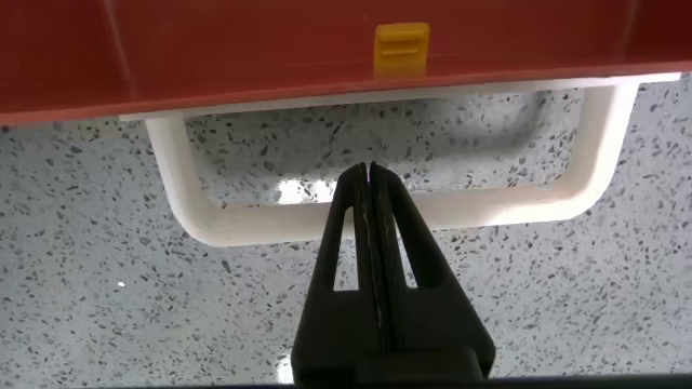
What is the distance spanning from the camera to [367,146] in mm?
149

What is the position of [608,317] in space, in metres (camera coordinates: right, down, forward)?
(0.152, 0.070, 0.195)

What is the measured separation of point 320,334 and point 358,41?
10.0 cm

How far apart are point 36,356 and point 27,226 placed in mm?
79

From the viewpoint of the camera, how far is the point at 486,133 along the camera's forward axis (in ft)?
0.49

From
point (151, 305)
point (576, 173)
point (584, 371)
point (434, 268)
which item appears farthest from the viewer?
point (584, 371)

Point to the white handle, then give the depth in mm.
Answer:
[519, 205], 118 mm

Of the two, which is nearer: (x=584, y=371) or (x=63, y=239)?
(x=63, y=239)

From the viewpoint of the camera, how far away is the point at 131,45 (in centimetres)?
12.1

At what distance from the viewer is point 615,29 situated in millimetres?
118

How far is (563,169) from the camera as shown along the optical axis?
0.519 feet

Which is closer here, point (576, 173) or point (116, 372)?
point (576, 173)

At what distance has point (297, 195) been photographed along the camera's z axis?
0.511 ft

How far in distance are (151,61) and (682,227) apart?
0.25m

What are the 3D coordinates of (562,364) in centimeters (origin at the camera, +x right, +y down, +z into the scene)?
(13.5, 10.3, 20.8)

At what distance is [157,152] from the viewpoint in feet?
0.42

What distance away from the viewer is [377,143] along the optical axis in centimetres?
14.9

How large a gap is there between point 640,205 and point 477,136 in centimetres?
9.4
